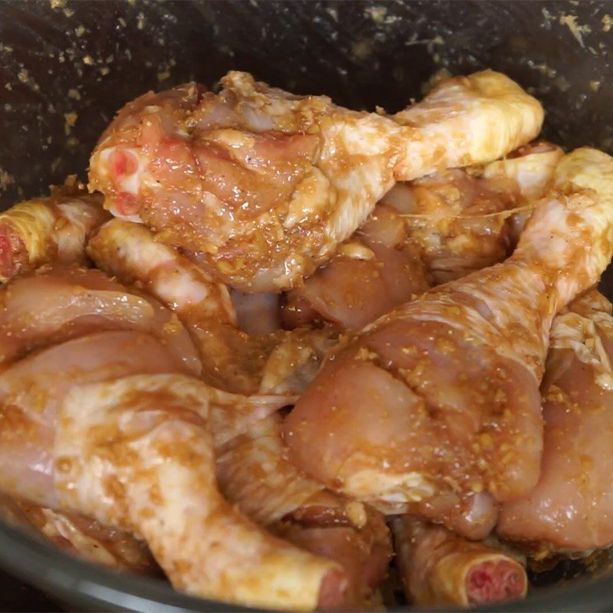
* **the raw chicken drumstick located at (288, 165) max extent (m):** 0.12
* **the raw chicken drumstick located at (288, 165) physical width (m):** 0.05
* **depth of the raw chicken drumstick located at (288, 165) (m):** 0.35
